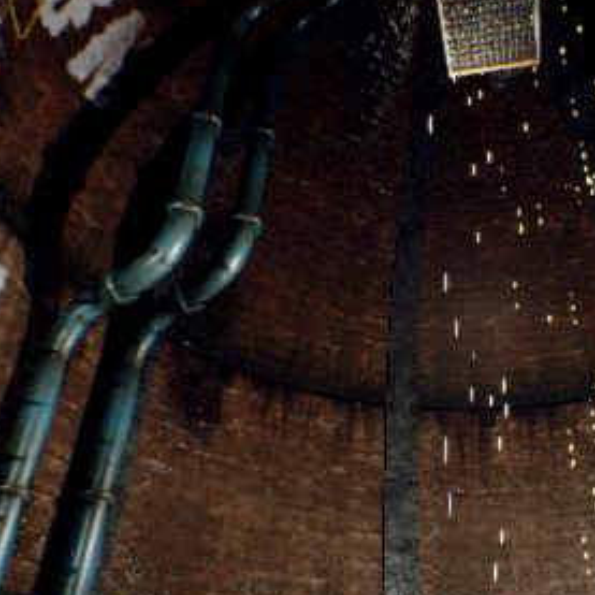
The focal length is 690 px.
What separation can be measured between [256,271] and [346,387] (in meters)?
3.10

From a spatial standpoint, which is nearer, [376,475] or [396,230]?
[376,475]

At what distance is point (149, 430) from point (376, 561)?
4.78 metres

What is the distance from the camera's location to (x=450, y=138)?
16.2 meters

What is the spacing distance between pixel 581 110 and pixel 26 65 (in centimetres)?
1078

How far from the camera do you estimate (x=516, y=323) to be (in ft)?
50.3

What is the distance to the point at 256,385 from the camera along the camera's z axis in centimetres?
1403

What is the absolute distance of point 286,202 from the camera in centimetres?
1570

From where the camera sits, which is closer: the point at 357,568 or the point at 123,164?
the point at 357,568

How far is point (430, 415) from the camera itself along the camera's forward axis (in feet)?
47.7

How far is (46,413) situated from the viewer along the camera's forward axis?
10.2m

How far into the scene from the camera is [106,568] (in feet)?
34.7

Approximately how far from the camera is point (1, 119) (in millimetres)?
11127

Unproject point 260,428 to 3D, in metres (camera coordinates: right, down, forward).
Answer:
(-0.62, 2.57, 13.59)

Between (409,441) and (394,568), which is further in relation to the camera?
(409,441)

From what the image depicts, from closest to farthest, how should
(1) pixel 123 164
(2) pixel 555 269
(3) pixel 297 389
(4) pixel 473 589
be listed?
(4) pixel 473 589, (1) pixel 123 164, (3) pixel 297 389, (2) pixel 555 269

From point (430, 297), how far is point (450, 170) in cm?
307

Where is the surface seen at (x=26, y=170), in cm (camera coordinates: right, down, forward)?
(-387, -182, 1160)

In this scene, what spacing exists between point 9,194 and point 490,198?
9.98 m

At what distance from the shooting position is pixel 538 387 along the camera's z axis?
14411 mm

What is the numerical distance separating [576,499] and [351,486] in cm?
452

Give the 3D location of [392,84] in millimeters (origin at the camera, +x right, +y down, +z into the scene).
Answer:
(2247, -4797, 15981)

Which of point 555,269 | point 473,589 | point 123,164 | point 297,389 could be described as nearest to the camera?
point 473,589
